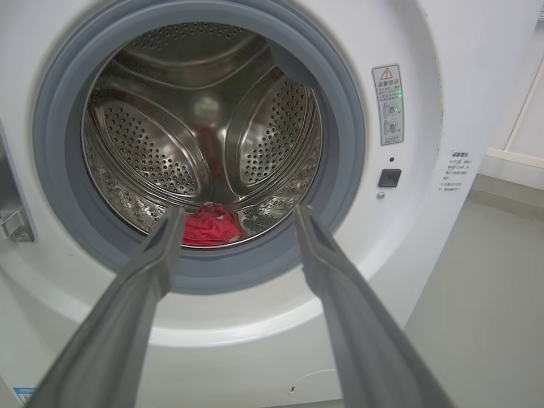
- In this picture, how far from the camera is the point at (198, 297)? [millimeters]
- Around 376 millimeters.
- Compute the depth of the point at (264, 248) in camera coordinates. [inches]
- The camera is 15.8 inches from the point at (264, 248).
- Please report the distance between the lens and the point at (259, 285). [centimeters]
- Maybe 38.6 centimeters.
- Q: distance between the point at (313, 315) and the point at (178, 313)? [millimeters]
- 189 millimeters or so.
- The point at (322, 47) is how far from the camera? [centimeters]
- Looks like 24.7 centimeters.
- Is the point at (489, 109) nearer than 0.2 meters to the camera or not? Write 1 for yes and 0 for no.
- 0
